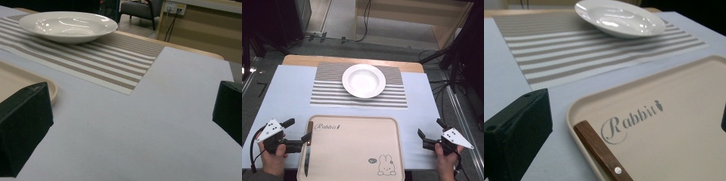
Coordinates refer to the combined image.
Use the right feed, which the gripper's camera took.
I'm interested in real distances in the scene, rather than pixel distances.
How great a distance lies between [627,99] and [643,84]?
0.150ft

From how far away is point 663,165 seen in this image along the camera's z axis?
6.75 inches

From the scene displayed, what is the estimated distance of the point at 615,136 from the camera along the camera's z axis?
0.19 metres

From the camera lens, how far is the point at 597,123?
0.20m

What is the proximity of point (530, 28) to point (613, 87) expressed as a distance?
231 mm

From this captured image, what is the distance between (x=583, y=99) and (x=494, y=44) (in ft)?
0.62

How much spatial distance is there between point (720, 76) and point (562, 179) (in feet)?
1.09

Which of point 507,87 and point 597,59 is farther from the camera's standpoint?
point 597,59

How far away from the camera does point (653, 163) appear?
17.2 cm

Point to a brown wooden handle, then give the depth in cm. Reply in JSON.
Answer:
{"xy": [603, 153], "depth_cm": 16.0}

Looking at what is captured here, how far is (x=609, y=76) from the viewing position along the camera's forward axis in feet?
0.90

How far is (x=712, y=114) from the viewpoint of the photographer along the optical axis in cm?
23.9

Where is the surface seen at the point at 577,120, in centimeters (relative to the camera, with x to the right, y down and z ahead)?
(-3.1, 3.4, 19.6)

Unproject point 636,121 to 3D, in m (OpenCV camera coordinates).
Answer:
(0.039, 0.038, 0.208)

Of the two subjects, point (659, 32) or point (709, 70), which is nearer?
point (709, 70)

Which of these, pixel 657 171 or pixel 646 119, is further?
pixel 646 119

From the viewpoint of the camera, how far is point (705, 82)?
0.30 meters

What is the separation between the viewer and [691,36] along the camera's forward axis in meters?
0.48
